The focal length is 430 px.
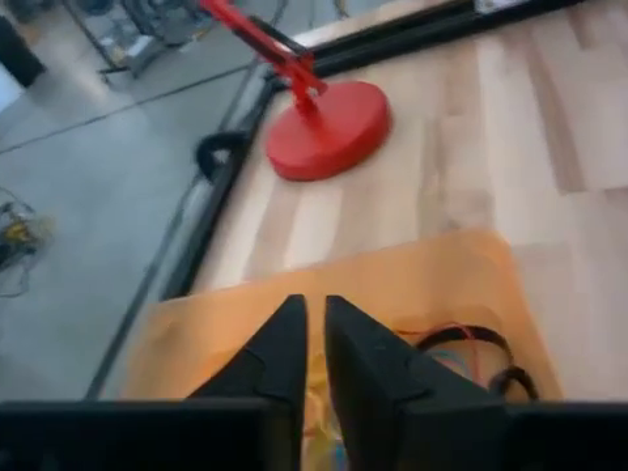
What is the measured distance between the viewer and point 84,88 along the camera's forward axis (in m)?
4.09

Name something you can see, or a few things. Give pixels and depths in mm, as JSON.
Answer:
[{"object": "bin", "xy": [234, 332], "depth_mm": 330}]

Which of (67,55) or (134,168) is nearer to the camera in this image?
(134,168)

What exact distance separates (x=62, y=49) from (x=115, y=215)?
4.19 metres

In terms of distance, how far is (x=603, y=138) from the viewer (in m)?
0.34

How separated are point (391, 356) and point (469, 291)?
0.23 meters

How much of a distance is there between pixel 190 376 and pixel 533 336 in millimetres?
247

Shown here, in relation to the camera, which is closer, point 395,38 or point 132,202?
point 395,38

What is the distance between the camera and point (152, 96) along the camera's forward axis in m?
3.24

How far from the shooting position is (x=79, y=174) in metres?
2.82

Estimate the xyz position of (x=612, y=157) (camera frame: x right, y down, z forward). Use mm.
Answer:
(218, -57, 329)

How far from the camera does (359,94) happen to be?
473 mm

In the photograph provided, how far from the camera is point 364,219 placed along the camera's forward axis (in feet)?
1.26

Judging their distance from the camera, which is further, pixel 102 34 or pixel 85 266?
pixel 102 34

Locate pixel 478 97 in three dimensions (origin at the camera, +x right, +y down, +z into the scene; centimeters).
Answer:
(16.1, -13.6, 43.4)

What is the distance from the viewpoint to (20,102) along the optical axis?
474.9 centimetres

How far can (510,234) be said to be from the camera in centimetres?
31.8

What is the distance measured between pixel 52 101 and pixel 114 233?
3.07 m
